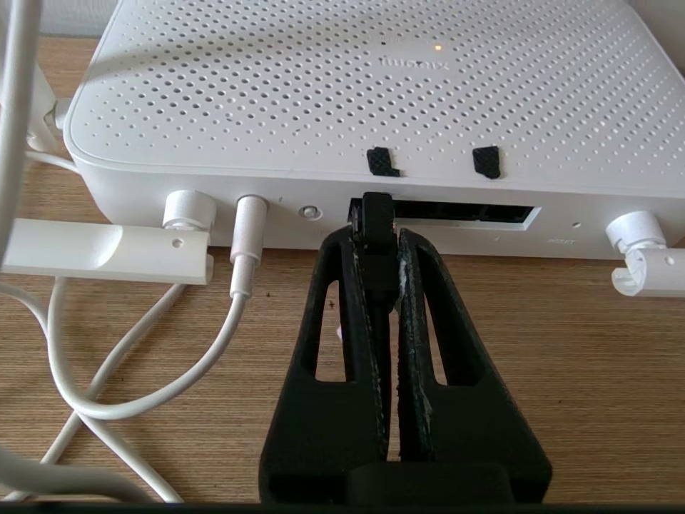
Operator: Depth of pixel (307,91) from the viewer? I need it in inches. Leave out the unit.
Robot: 5.5
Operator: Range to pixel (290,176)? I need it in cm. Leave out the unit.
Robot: 12.2
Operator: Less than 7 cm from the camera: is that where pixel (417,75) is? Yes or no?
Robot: no
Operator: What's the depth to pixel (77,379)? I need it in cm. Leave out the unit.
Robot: 12.1
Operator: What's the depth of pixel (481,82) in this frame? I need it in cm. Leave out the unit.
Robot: 15.0
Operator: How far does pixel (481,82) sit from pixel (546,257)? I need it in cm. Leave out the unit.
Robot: 6.1
